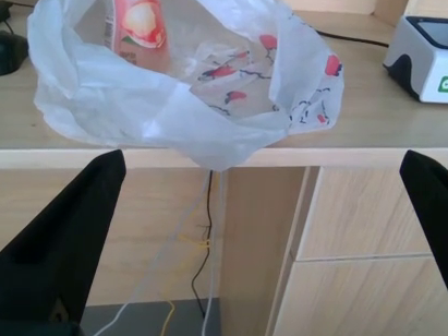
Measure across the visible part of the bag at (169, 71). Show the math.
Physical span ≈ 29.0 cm
Opposite edges: (37, 71), (342, 71)
Apparent span = 342 - 37 = 305 px
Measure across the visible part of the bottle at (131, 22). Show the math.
Physical span ≈ 5.6 cm
Opposite edges: (105, 25), (163, 20)
Apparent span = √((163 - 105)² + (25 - 20)²) = 58 px
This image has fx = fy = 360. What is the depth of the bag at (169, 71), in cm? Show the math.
Depth = focal length · physical span / apparent span = 360 · 29.0 / 305 = 34.2 cm
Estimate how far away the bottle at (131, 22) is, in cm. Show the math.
Depth = focal length · physical span / apparent span = 360 · 5.6 / 58 = 34.8 cm
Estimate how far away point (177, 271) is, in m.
1.136
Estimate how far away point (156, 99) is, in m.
0.202
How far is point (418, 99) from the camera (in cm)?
40.1
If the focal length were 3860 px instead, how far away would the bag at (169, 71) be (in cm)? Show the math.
Depth = focal length · physical span / apparent span = 3860 · 29.0 / 305 = 367.0 cm
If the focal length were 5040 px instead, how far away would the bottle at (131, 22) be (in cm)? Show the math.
Depth = focal length · physical span / apparent span = 5040 · 5.6 / 58 = 486.6 cm
